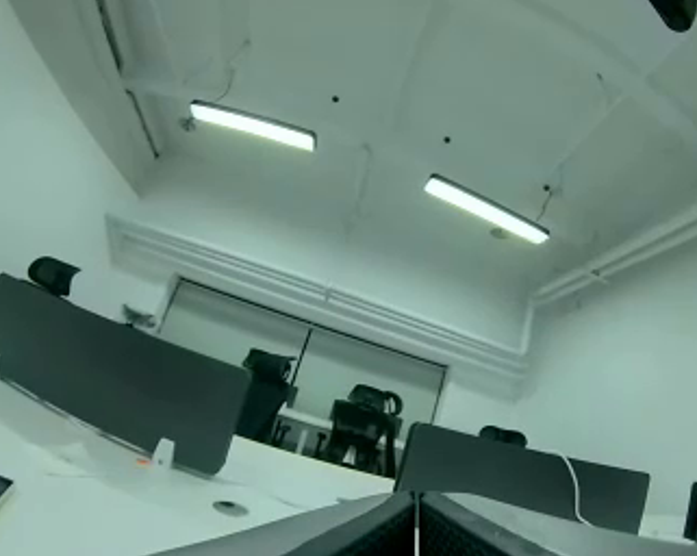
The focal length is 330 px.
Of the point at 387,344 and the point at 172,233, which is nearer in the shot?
the point at 172,233

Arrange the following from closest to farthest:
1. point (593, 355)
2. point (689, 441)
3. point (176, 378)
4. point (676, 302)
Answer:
point (176, 378) → point (689, 441) → point (676, 302) → point (593, 355)

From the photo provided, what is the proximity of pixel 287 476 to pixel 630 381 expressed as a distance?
9.465 ft

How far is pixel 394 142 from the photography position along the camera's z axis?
299.2cm

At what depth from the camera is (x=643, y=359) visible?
2030 mm

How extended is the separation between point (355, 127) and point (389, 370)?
2.665m

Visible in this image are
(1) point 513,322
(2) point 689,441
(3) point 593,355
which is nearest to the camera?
(2) point 689,441

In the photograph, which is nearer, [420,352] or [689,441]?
[689,441]

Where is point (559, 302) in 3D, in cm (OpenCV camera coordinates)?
(255.8, 24.0, 349.4)

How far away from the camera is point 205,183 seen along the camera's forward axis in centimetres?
407.7

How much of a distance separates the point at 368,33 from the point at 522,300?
3434 millimetres

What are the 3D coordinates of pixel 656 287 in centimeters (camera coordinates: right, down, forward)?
(271.3, -2.2, 216.3)

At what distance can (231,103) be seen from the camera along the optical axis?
10.870ft

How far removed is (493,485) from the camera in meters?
0.601

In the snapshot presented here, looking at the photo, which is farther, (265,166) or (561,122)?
(265,166)

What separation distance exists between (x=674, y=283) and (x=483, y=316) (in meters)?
2.172

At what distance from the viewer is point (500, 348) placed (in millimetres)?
3304

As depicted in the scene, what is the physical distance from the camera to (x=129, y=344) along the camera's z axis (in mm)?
680

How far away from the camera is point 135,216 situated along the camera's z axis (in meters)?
3.868

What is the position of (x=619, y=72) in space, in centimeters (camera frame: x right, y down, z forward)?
(163.8, -142.4, 155.1)

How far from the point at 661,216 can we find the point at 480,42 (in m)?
2.242

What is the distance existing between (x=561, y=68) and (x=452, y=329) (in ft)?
8.274

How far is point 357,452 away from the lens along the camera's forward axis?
2653 millimetres
